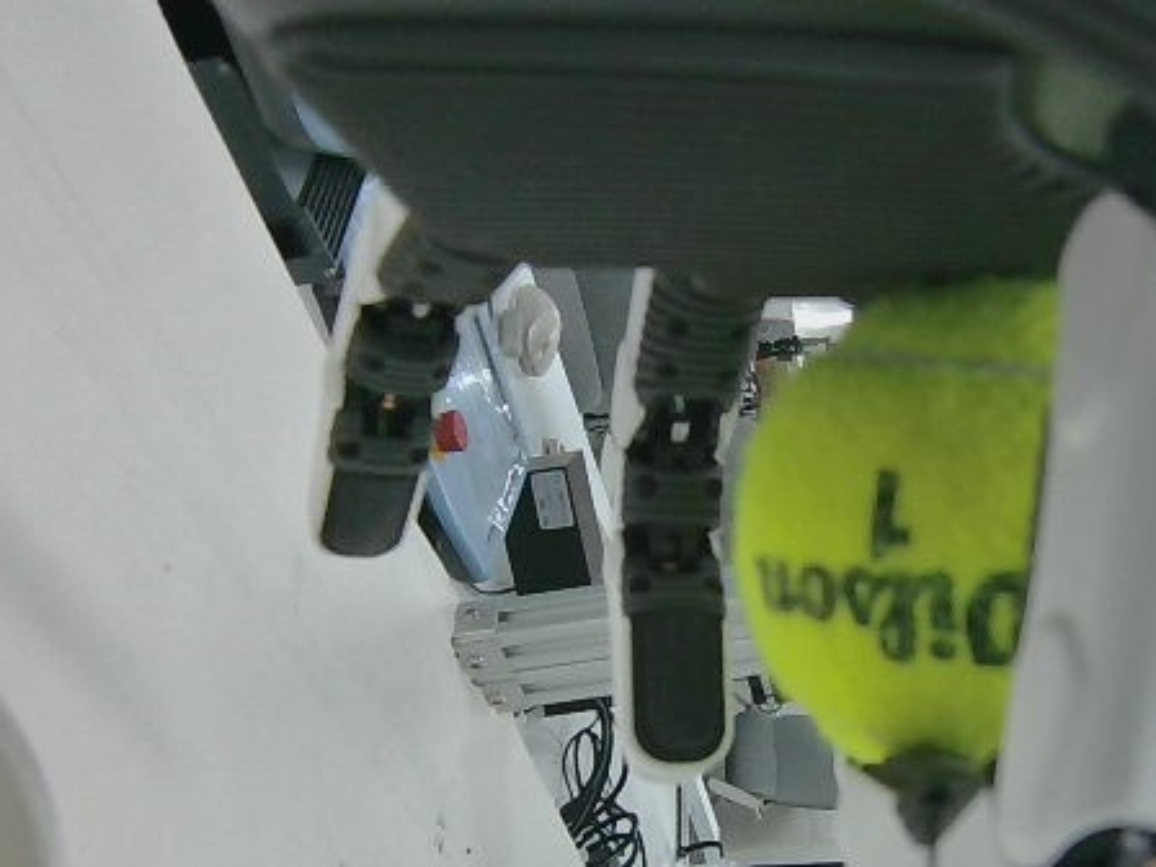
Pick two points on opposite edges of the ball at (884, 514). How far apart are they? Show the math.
Physical span ~ 4.7 cm
Opposite edges: (852, 768), (912, 295)
Span in pixels = sqrt((912 - 852)**2 + (768 - 295)**2) = 477 px
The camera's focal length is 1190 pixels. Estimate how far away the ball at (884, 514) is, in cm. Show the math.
Distance = focal length * physical span / span in pixels = 1190 * 4.7 / 477 = 11.7 cm
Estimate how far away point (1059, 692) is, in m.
0.081
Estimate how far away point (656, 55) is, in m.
0.083
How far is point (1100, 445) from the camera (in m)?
0.080
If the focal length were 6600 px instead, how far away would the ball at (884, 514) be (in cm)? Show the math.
Distance = focal length * physical span / span in pixels = 6600 * 4.7 / 477 = 65.0 cm
